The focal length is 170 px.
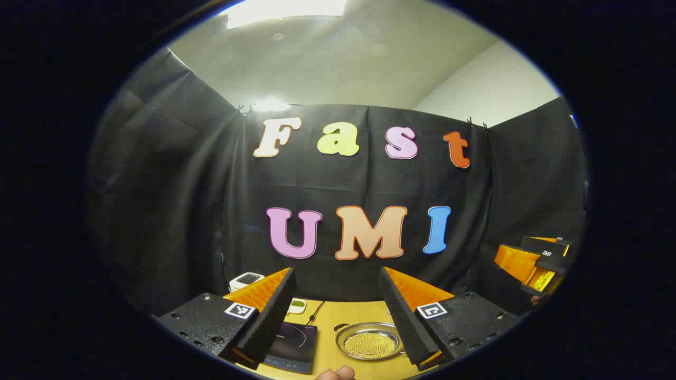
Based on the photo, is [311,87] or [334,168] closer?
[334,168]

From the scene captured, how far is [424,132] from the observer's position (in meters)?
0.807

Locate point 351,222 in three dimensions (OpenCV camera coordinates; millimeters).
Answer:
(57, 144, 749)

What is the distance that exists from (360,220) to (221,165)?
83.1cm

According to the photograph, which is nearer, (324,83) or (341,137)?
(341,137)

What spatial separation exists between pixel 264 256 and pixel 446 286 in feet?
3.440

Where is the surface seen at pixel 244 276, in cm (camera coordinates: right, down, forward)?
(-46.7, 45.7, 64.7)

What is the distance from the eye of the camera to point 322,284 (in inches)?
28.69

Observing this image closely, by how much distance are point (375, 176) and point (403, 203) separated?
203mm

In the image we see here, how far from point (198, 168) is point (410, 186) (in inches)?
42.25

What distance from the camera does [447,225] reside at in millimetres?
748

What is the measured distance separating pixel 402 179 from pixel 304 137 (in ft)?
1.857

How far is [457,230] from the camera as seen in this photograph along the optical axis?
0.737 m

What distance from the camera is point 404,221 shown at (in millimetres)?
750

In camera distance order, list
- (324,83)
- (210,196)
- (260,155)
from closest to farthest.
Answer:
(210,196) < (260,155) < (324,83)

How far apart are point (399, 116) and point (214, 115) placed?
1105 mm

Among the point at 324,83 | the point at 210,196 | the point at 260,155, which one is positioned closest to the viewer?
the point at 210,196

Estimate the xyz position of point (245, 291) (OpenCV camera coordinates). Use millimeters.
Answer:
(-65, 76, 85)

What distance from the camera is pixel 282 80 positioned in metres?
1.403

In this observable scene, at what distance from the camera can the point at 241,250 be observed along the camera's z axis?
751 mm

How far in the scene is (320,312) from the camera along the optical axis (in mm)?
609

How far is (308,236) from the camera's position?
0.750 metres

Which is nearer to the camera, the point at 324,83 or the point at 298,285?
the point at 298,285
